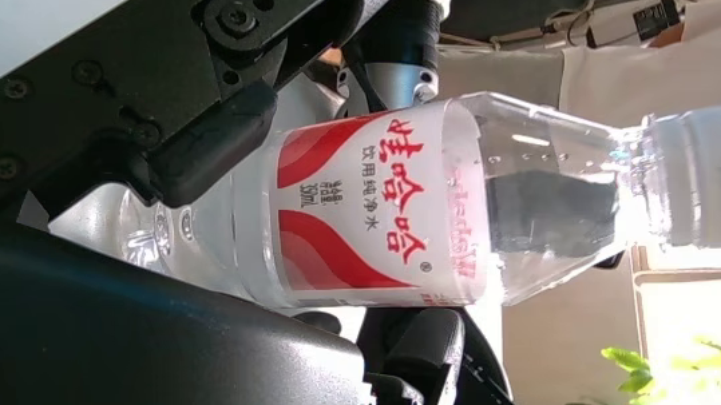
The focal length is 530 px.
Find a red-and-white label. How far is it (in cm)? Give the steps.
Position in the image: (379, 222)
Opposite edges: (274, 218), (485, 200)
Span in pixels = sqrt((485 - 274)^2 + (218 - 200)^2) = 212 px
Real span ≈ 5.3 cm
Distance = focal length * real span / span in pixels = 530 * 5.3 / 212 = 13.2 cm
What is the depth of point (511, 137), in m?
0.121
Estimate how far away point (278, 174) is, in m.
0.139
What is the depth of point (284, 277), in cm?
14.1
